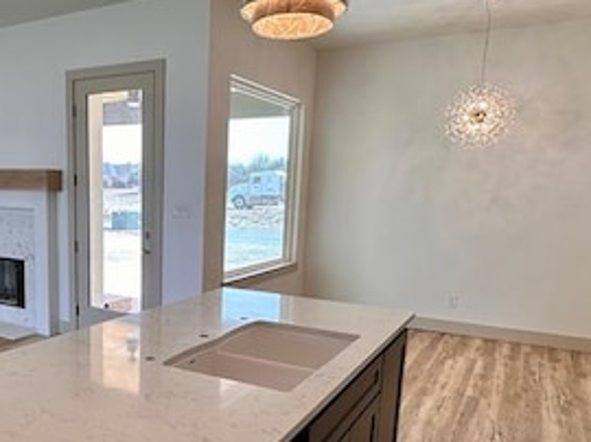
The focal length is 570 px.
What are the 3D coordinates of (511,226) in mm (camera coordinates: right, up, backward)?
(1811, -106, -5606)

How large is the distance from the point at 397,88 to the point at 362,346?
4248 mm

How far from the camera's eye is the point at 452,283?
19.1ft

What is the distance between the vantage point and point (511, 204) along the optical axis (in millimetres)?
5595

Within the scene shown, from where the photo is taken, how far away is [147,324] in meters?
2.14

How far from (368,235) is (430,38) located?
1.86 m

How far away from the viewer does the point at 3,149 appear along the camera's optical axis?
5.00m

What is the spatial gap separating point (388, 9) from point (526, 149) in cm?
174

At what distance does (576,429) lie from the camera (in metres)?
3.69

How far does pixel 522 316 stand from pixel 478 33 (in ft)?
8.26

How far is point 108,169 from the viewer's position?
15.1 ft

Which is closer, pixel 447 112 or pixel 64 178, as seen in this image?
pixel 64 178

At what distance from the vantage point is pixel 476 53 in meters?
5.66

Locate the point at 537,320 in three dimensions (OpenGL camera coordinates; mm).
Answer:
(2054, -941, -5561)

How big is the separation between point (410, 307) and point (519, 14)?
2665 millimetres

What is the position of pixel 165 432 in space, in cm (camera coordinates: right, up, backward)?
(-30, -48, -121)

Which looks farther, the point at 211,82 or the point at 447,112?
the point at 447,112

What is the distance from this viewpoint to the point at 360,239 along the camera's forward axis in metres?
6.09

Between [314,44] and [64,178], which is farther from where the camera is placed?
[314,44]

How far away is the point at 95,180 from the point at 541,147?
150 inches

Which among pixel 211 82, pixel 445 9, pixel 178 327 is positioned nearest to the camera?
pixel 178 327

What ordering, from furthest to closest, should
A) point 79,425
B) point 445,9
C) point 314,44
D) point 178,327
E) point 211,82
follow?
point 314,44
point 445,9
point 211,82
point 178,327
point 79,425

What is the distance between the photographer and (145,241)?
4.31m
